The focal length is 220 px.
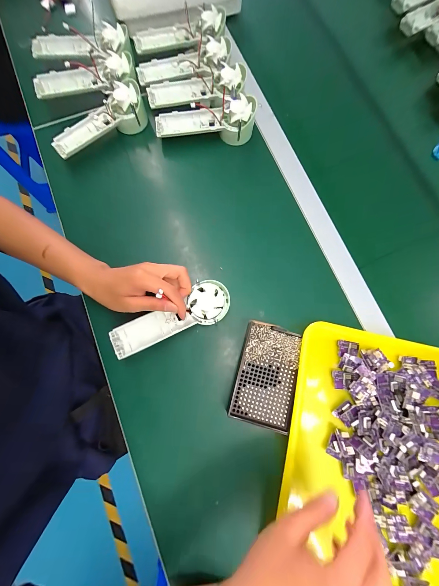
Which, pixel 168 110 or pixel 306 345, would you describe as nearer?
pixel 306 345

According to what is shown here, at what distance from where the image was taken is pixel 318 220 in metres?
0.364

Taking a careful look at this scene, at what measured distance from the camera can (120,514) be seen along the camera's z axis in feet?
2.948

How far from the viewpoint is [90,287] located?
303 millimetres

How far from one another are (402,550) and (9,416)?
51.4 cm

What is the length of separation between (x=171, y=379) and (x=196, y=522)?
0.194 metres

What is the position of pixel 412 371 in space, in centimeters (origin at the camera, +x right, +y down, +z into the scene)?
(28.6, 11.6, 32.4)

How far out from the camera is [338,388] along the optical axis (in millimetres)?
324

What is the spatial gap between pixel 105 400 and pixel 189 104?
1.788ft

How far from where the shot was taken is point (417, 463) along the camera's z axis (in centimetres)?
30.4

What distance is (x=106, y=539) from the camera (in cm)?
83.3

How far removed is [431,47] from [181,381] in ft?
2.609

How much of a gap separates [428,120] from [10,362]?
87.9 centimetres

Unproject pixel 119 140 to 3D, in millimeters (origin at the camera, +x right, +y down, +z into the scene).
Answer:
(-190, -289, 412)

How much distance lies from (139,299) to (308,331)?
24.7 cm

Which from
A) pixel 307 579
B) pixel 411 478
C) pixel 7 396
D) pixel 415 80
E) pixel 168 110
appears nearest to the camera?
pixel 307 579

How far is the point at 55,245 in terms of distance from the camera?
317mm

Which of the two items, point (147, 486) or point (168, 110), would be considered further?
point (168, 110)

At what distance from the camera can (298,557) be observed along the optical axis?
0.195 m

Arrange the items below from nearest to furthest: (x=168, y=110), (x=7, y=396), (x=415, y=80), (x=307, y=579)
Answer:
(x=307, y=579)
(x=7, y=396)
(x=168, y=110)
(x=415, y=80)

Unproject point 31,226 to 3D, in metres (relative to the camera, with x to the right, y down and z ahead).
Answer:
(-0.275, -0.098, 0.319)

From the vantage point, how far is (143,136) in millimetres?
401
